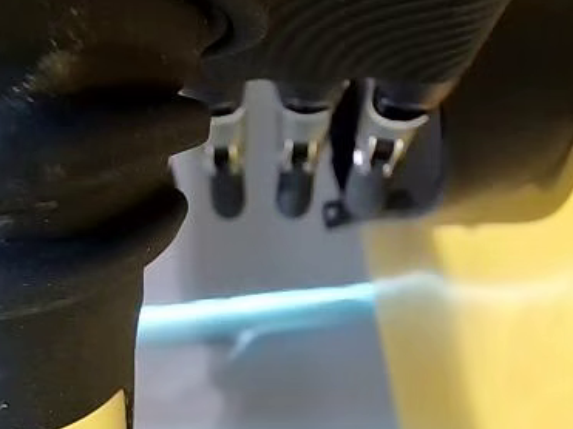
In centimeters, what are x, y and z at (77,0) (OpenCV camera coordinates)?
(-1.8, -1.9, 4.1)

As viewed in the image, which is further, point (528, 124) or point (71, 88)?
point (528, 124)

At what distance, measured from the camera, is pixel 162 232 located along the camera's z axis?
6.2cm

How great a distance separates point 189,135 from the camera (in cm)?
6.2

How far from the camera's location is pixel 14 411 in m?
0.056

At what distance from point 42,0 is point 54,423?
0.052m

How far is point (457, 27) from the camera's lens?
0.262ft

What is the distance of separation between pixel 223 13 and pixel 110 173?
0.079 feet

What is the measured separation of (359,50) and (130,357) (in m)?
0.062

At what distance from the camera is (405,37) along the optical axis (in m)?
0.081

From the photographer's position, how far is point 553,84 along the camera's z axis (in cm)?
16.8

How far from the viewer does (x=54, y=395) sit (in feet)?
0.189

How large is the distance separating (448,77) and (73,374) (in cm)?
8.4

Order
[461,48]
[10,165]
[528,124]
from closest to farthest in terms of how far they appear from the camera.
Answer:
1. [10,165]
2. [461,48]
3. [528,124]

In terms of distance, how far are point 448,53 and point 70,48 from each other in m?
0.065

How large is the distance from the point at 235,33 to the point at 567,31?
0.448 feet

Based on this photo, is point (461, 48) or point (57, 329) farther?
point (461, 48)

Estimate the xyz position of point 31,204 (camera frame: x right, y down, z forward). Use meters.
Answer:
(-0.026, -0.001, 0.046)

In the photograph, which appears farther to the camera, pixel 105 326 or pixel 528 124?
pixel 528 124

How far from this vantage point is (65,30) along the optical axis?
42 mm

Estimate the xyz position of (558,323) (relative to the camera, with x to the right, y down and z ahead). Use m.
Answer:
(0.112, 0.046, 0.201)

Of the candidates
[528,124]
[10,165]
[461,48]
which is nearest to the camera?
[10,165]

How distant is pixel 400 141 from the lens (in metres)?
0.131
